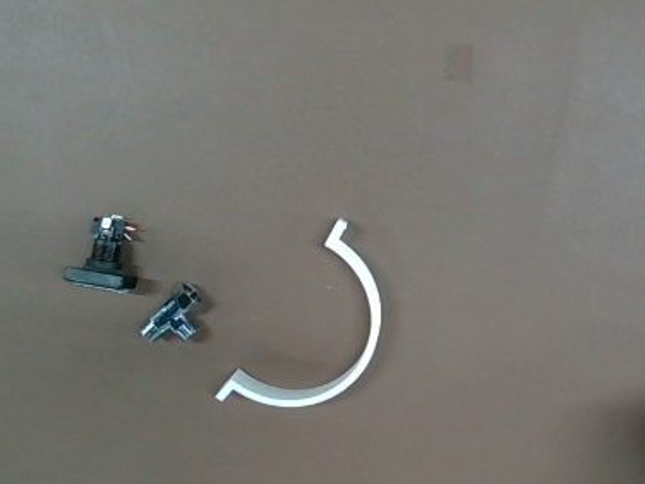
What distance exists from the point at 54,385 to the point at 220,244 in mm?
206

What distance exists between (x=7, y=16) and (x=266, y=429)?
420mm

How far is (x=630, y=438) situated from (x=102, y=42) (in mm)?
584

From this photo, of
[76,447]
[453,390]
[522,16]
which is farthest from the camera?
[76,447]

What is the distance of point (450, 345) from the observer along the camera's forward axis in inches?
23.14

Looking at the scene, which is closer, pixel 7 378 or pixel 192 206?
pixel 192 206

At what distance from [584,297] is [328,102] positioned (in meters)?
0.282

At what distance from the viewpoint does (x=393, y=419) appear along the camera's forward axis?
1.978 feet

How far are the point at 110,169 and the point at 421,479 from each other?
395 mm

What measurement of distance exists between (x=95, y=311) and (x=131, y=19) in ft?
0.839

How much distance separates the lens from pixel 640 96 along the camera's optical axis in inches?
21.28

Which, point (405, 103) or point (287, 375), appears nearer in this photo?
point (405, 103)

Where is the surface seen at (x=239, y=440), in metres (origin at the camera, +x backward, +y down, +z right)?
(-0.624, 0.184, -0.076)

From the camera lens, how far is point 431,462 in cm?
60.3

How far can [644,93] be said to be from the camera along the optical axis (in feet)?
1.771

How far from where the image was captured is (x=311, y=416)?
0.613 m

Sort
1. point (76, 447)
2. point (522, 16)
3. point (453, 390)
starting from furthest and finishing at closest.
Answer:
1. point (76, 447)
2. point (453, 390)
3. point (522, 16)

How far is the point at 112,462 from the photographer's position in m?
0.644

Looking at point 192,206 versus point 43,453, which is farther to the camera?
point 43,453

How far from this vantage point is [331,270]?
1.950 feet

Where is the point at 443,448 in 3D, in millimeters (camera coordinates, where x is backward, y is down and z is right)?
(-600, 192, 112)

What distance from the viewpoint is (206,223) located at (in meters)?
0.605

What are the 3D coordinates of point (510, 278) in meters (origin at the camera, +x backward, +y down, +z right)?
(-0.573, 0.033, 0.166)
